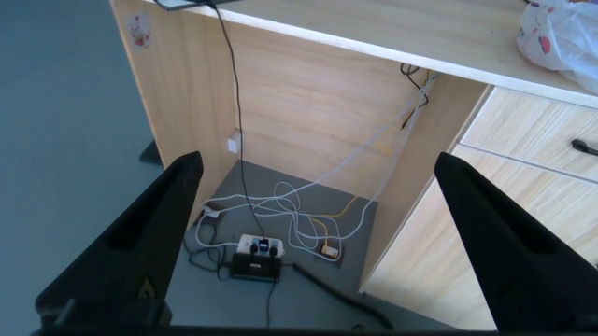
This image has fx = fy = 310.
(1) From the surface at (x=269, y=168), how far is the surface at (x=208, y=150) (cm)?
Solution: Approx. 37.1 centimetres
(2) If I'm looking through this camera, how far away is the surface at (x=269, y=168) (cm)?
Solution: Approx. 153.9 centimetres
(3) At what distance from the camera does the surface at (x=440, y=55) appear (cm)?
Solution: Approx. 52.7 centimetres
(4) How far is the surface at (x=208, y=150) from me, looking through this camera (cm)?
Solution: Approx. 124.5 centimetres
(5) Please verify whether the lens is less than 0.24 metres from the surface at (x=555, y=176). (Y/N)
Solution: N
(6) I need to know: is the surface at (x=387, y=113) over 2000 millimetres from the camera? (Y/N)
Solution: N
